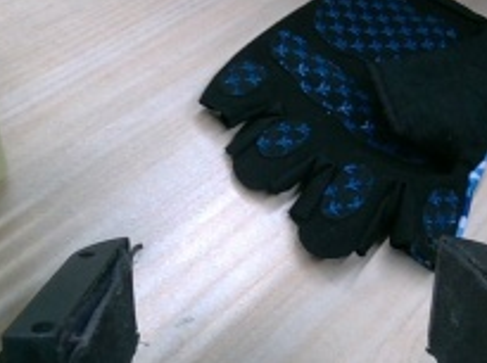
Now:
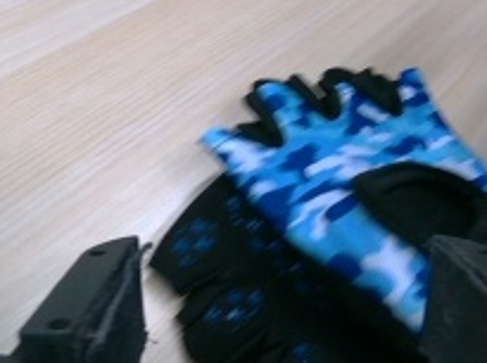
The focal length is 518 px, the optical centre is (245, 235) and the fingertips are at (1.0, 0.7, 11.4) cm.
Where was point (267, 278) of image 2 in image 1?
[315, 112]
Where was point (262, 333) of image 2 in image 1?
[312, 157]
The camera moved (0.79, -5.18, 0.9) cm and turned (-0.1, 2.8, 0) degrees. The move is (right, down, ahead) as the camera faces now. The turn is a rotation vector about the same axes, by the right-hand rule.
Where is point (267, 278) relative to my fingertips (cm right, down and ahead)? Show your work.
In image 1: (315, 112)
Lens distortion: small
Without the rotation = (315, 112) rotated by (0.1, -2.8, 0) degrees = (289, 112)
Disparity in y = 112 - 278 = -166 px
Pixels from centre = 112 - 235 = -123 px
Depth = (focal length · move down - pixels from centre · move ahead) / disparity = (518 · (-5.18) - (-123) · 0.9) / (-166) = (-2683.24 - (-110.7)) / (-166) = -2572.54 / (-166) = 15.5 cm
Right of the camera = (x - centre x) · depth / focal length = (267 - 245) · 15.5 / 518 = 0.7 cm
Down from the camera = (y - centre y) · depth / focal length = (278 - 235) · 15.5 / 518 = 1.3 cm
From the fingertips = (right, down, depth) - fingertips = (0.7, 1.3, 15.5) - (1.0, 0.7, 11.4) = (-0.3, 0.6, 4.1) cm
Would the fingertips close on that exact spot? no
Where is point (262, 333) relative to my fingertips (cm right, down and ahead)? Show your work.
In image 1: (312, 157)
Lens distortion: small
Without the rotation = (312, 157) rotated by (0.1, -2.8, 0) degrees = (286, 156)
Disparity in y = 156 - 333 = -177 px
Pixels from centre = 156 - 235 = -79 px
Depth = (focal length · move down - pixels from centre · move ahead) / disparity = (518 · (-5.18) - (-79) · 0.9) / (-177) = (-2683.24 - (-71.1)) / (-177) = -2612.14 / (-177) = 14.8 cm
Right of the camera = (x - centre x) · depth / focal length = (262 - 245) · 14.8 / 518 = 0.5 cm
Down from the camera = (y - centre y) · depth / focal length = (333 - 235) · 14.8 / 518 = 2.8 cm
From the fingertips = (right, down, depth) - fingertips = (0.5, 2.8, 14.8) - (1.0, 0.7, 11.4) = (-0.5, 2.1, 3.4) cm
Would the fingertips close on that exact spot? no
